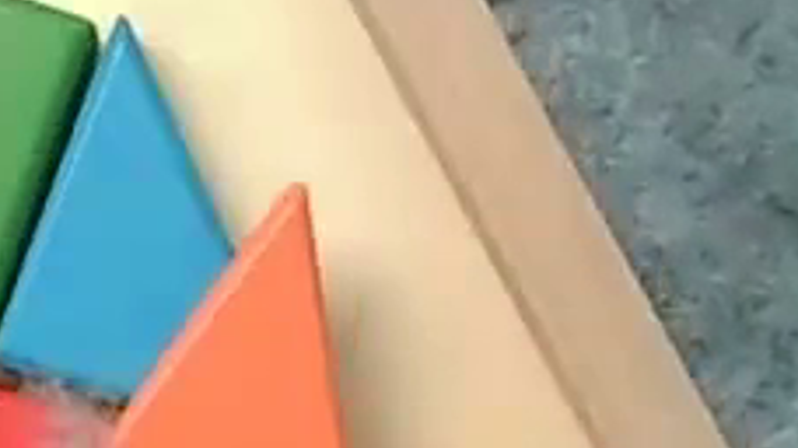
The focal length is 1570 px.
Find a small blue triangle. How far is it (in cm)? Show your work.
Pixel: (131, 239)
Edge pixels: (49, 189), (229, 257)
Size in the image = sqrt((229 - 49)^2 + (257 - 189)^2) = 192 px
Real size ≈ 1.8 cm
Depth = focal length * real size / size in the image = 1570 * 1.8 / 192 = 14.7 cm
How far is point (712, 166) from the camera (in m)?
0.158
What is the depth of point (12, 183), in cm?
14.7
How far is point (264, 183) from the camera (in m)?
0.155
